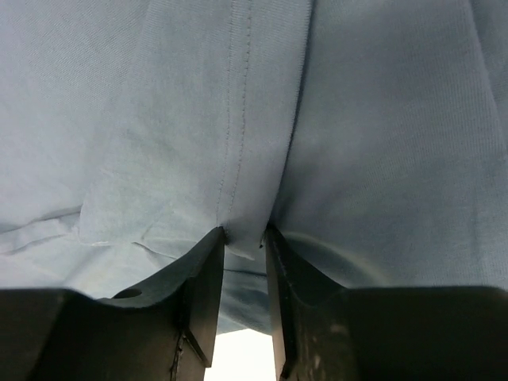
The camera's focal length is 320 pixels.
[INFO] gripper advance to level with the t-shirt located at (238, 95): 2.1 cm
